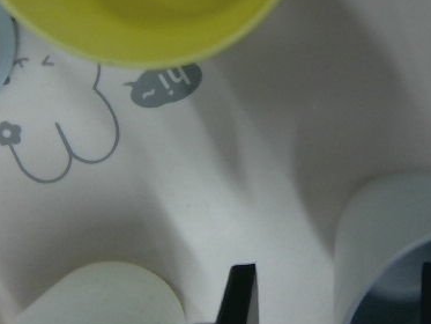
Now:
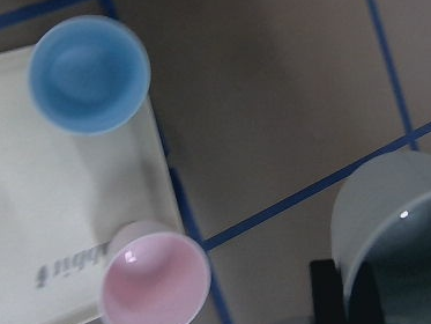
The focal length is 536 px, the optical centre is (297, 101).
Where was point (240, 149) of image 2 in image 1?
out of view
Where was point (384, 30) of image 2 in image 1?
out of view
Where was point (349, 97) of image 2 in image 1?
out of view
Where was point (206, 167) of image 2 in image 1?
out of view
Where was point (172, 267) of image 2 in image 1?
out of view
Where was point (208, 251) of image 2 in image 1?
out of view
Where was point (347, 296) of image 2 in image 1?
on the gripper
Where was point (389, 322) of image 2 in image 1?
on the gripper
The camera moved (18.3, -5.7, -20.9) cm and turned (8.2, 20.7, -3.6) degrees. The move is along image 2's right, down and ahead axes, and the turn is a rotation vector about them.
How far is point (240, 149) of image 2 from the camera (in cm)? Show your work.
In image 1: out of view, so can't triangulate
Depth ≈ 49.3 cm
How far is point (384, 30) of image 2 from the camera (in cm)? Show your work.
In image 1: out of view, so can't triangulate
Depth ≈ 55.0 cm
